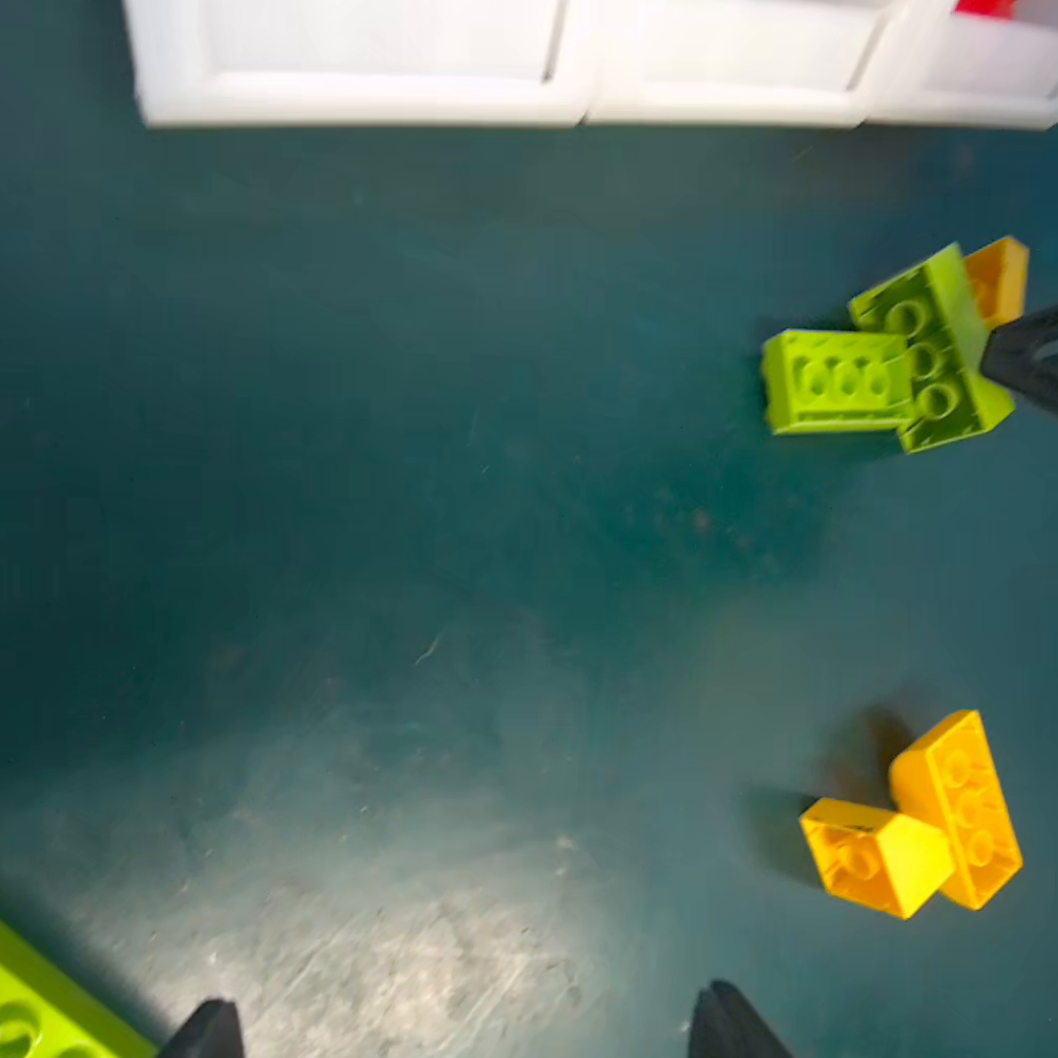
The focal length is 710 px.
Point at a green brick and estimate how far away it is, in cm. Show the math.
Pixel: (922, 305)
Edge pixels: (902, 274), (966, 437)
Apparent size = sqrt((966 - 902)^2 + (437 - 274)^2) = 175 px
Real size: about 6.2 cm
Depth = focal length * real size / apparent size = 710 * 6.2 / 175 = 25.2 cm
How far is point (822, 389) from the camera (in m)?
0.252
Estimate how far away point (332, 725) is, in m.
0.194
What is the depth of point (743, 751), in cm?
25.0
